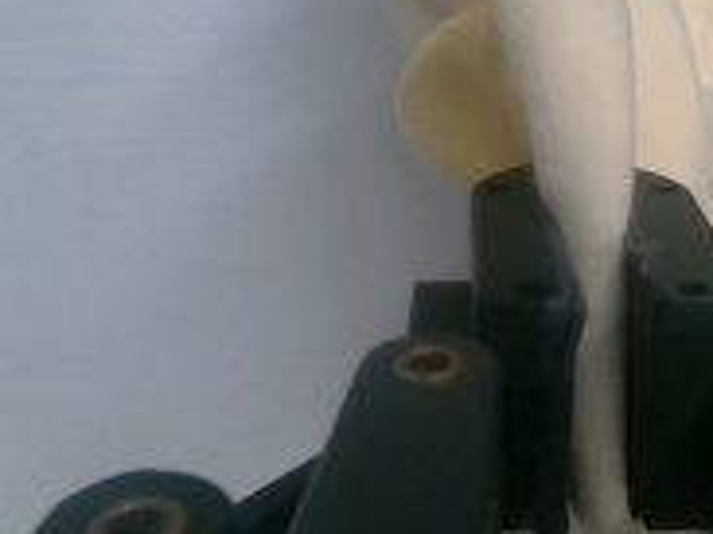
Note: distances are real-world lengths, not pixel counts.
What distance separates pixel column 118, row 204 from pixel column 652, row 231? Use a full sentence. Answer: Between pixel column 118, row 204 and pixel column 652, row 231, the distance is 10.4 cm.
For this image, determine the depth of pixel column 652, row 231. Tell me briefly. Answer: The scene depth at pixel column 652, row 231 is 9.6 cm.
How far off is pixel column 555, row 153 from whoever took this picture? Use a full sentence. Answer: In camera coordinates, pixel column 555, row 153 has a depth of 10.2 cm.
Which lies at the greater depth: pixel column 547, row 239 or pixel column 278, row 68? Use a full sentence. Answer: Comparing how far pixel column 547, row 239 and pixel column 278, row 68 are from the camera, the farther is pixel column 278, row 68.
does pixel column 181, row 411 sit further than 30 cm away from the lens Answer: Nope.
